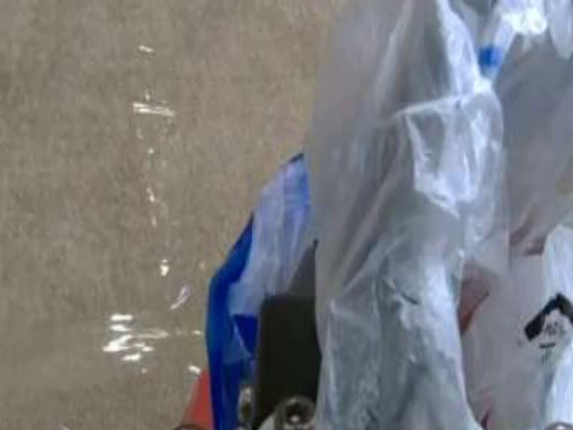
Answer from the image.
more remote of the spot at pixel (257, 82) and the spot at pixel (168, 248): the spot at pixel (257, 82)
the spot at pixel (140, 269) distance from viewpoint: 18.7 inches
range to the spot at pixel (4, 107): 18.9 inches
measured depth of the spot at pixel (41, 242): 17.6 inches
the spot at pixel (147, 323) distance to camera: 18.2 inches
